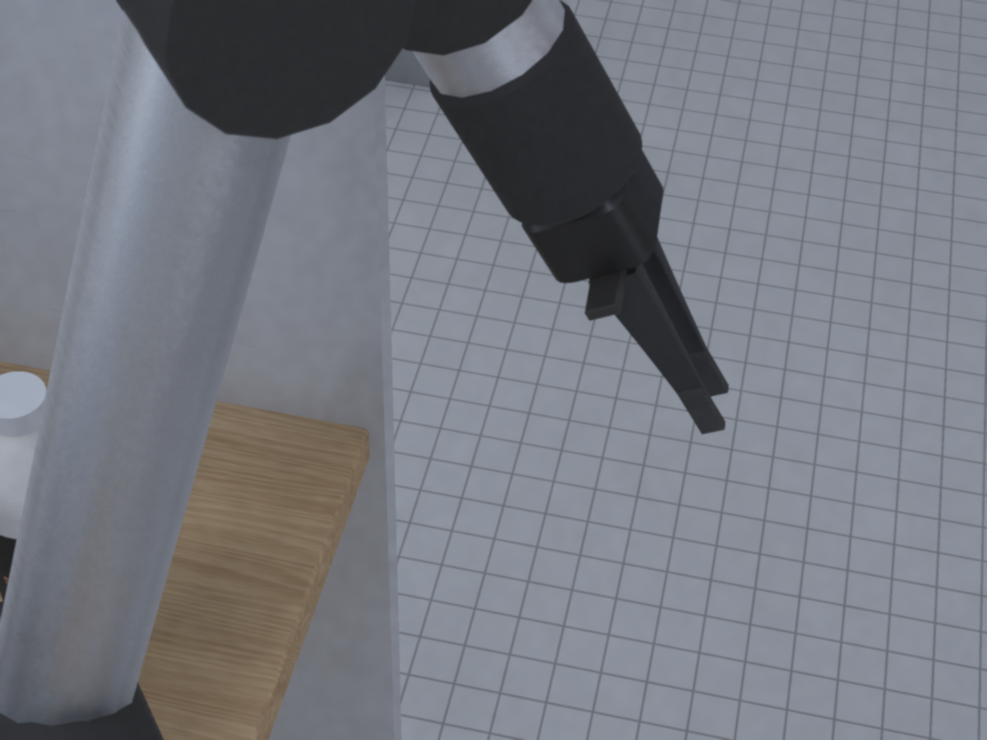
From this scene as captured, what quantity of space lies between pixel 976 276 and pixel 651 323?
1619 mm

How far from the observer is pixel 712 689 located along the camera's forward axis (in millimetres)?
1796

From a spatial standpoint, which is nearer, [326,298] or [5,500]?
[5,500]

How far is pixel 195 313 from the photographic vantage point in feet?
1.837

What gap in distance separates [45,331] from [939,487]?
4.255 feet

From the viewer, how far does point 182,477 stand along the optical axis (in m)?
0.617

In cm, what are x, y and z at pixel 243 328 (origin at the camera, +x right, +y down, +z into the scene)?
(-14.4, -2.4, 95.6)

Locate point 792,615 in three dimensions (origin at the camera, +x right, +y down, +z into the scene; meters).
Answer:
(0.335, 0.275, 1.865)

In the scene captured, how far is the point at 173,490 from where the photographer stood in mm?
617

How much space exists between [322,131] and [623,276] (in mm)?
199

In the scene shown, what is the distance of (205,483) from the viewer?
3.158 feet

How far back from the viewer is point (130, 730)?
0.690 meters

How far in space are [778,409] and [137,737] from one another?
4.868ft

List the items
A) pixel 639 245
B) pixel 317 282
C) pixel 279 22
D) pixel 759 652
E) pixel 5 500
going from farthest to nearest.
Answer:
pixel 759 652
pixel 317 282
pixel 5 500
pixel 639 245
pixel 279 22

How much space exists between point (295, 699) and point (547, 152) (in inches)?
26.61

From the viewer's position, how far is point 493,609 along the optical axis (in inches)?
73.23

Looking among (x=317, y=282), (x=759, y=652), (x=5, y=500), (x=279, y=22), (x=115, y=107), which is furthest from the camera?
(x=759, y=652)

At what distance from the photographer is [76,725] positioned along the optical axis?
2.234 feet

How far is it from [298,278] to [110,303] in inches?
14.24

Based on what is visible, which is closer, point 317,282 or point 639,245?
point 639,245

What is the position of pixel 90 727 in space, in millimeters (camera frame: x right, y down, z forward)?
(-165, 146, 682)

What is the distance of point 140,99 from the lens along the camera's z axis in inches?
20.25

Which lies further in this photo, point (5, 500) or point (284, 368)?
point (284, 368)
